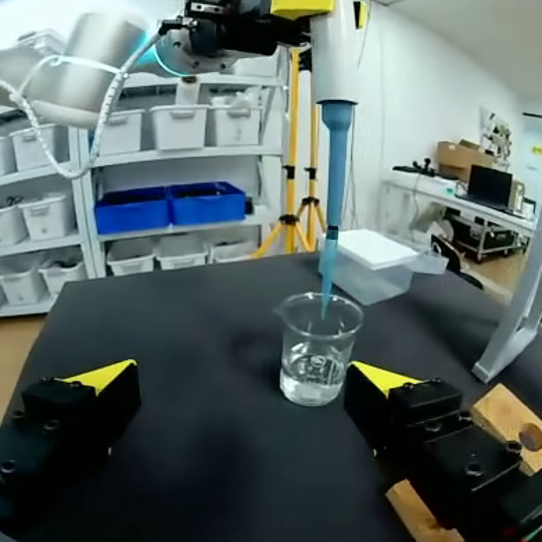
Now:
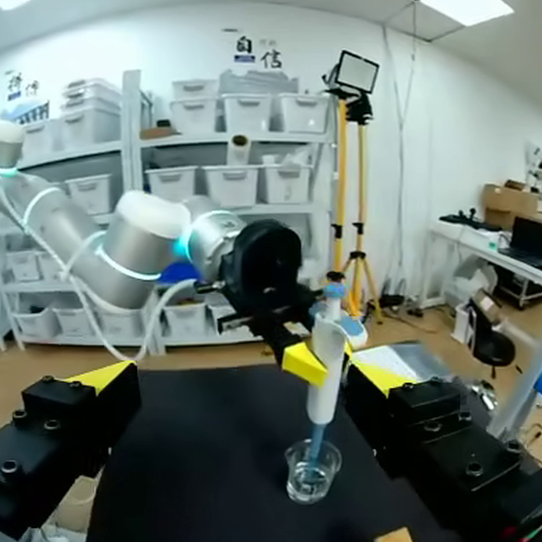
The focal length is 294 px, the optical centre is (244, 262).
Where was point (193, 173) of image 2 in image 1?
[140, 117]
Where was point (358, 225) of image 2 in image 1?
[310, 170]
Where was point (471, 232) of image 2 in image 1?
[427, 180]
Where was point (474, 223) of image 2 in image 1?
[430, 173]
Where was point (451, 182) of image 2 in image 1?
[404, 138]
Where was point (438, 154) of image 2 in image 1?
[391, 110]
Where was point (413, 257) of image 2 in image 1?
[367, 209]
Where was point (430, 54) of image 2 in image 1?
[386, 17]
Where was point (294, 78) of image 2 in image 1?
hidden
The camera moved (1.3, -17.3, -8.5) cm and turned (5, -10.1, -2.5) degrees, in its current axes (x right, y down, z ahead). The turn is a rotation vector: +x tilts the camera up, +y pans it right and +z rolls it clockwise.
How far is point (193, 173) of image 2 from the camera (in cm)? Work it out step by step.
Match in image 1: (140, 117)
Lens distortion: too large to triangulate
Estimated depth ≈ 157.9 cm
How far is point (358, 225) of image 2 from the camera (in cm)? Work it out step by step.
Match in image 1: (310, 170)
Lens distortion: too large to triangulate
Estimated depth ≈ 181.8 cm
